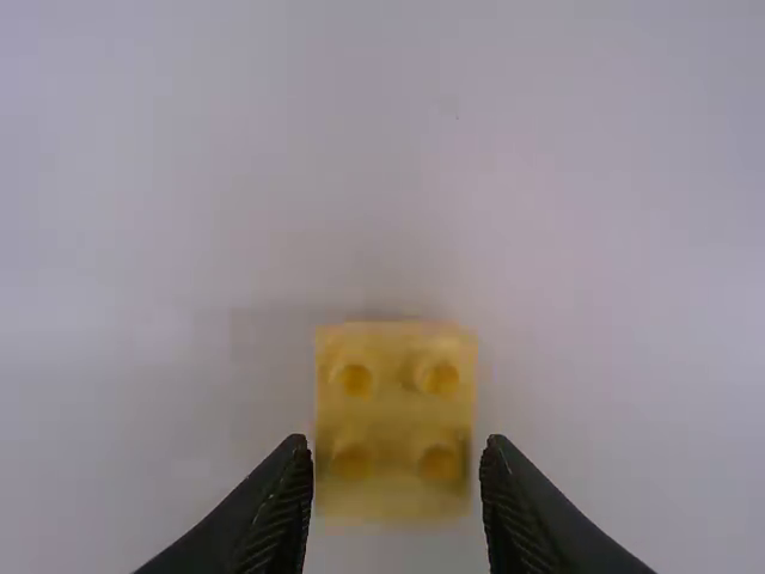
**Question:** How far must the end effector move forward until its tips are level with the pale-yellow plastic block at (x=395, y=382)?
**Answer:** 0.6 centimetres

